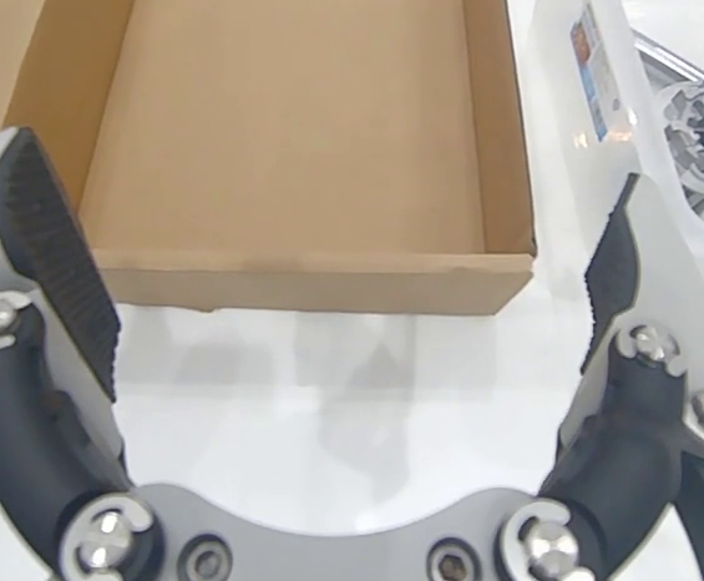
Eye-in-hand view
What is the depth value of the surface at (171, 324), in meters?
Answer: roughly 0.280 m
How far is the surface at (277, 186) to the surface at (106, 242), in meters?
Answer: roughly 0.090 m
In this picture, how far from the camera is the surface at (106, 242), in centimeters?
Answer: roughly 28.9 cm
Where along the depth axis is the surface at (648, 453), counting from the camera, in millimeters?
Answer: roughly 83 mm
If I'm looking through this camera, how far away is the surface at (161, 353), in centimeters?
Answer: roughly 27.6 cm
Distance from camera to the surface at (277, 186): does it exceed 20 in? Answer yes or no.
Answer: no
